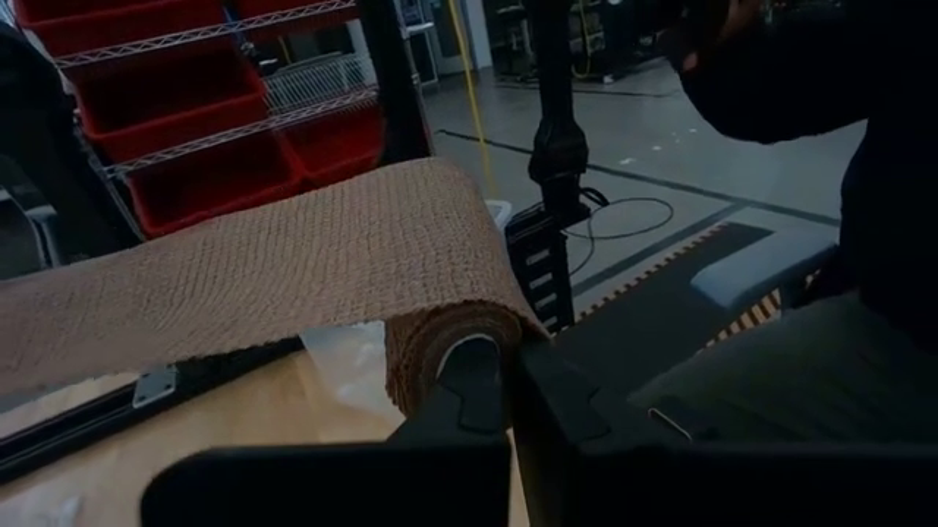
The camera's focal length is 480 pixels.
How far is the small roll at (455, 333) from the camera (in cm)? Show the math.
True span: about 2.7 cm
Endpoints: (387, 376), (500, 307)
Apparent span = sqrt((500 - 387)^2 + (376 - 307)^2) = 132 px
Depth = focal length * true span / apparent span = 480 * 2.7 / 132 = 9.8 cm
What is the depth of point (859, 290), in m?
0.651
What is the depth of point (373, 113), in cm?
213.9
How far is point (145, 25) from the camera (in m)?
1.516
